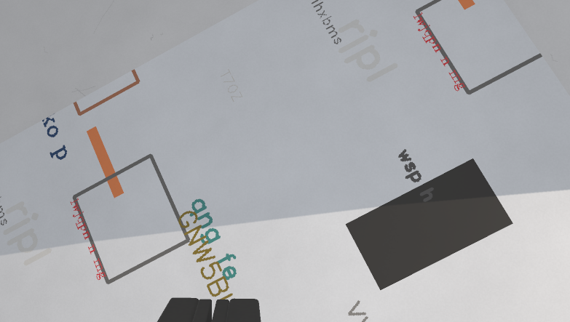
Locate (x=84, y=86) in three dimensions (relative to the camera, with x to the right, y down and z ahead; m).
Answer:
(-0.103, -0.038, 0.256)

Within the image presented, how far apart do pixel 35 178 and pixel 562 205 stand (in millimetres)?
246

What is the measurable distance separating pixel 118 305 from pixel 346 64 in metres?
0.16

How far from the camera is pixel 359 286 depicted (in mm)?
217

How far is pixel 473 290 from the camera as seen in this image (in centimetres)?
21.0

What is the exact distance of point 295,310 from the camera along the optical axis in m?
0.22

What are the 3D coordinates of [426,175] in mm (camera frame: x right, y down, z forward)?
(62, 6, 221)

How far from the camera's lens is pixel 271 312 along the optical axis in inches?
8.70

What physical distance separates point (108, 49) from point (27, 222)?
9.6 cm

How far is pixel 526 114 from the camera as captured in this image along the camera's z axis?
8.63 inches

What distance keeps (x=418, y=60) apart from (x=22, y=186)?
0.20 metres

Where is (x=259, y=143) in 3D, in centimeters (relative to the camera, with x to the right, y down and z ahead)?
(-1.2, -0.8, 23.6)

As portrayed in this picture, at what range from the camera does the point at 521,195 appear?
213 millimetres

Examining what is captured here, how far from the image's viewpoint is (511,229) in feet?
0.69

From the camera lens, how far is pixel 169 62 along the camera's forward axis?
25.1cm

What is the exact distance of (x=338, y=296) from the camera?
0.22 meters

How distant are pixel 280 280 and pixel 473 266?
83mm
